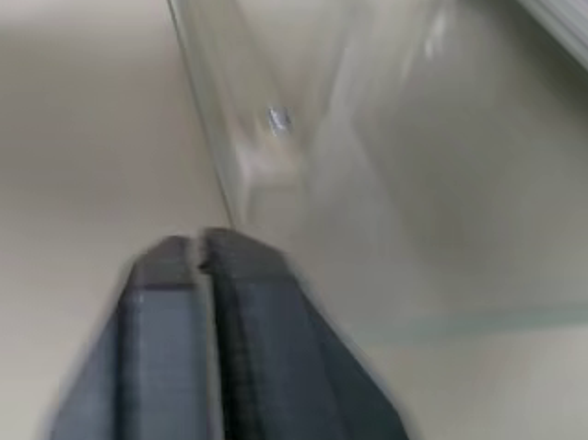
Seen from the camera, of the spot at pixel (168, 262) and the spot at pixel (161, 94) the further one is the spot at pixel (161, 94).
Between the spot at pixel (181, 81) and the spot at pixel (349, 358), the object deeper in the scene is the spot at pixel (181, 81).
Looking through the camera, the spot at pixel (399, 433) is about 6.8 centimeters away.
Taking depth into account, the spot at pixel (181, 81) and the spot at pixel (399, 433) are 21.7 centimeters apart.
The spot at pixel (246, 400) sits 6.6 centimeters from the camera.
The spot at pixel (225, 348) and the spot at pixel (349, 358) are 1.2 centimeters apart.
The estimated depth of the spot at pixel (225, 348) from the camera is 7.1 centimeters.
